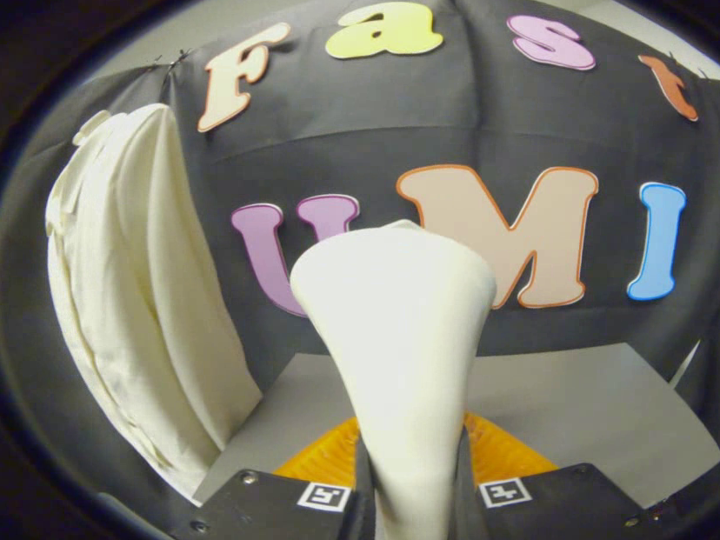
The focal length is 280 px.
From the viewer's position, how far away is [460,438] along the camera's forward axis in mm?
90

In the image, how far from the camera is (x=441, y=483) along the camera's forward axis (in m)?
0.075

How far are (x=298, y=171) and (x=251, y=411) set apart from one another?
1.439ft

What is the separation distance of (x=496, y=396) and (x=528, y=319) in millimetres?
243

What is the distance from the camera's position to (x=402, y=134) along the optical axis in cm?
40.7

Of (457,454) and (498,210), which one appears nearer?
(457,454)

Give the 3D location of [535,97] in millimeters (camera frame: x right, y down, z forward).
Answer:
(271, -358, 321)

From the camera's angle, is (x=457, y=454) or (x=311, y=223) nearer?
(x=457, y=454)

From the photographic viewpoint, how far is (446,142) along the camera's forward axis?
1.287 ft

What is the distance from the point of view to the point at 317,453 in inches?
3.48

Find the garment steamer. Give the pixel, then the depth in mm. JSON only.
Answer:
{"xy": [398, 363], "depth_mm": 95}

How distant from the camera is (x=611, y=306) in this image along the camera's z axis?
382mm

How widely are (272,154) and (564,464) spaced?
668 millimetres

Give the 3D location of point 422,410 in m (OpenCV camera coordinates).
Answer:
(0.020, 0.058, 0.088)

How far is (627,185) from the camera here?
0.307 m

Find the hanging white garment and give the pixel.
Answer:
(134,319)

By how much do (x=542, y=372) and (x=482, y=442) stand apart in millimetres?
289

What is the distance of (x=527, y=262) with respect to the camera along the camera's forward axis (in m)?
0.413

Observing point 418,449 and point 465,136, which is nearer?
point 418,449
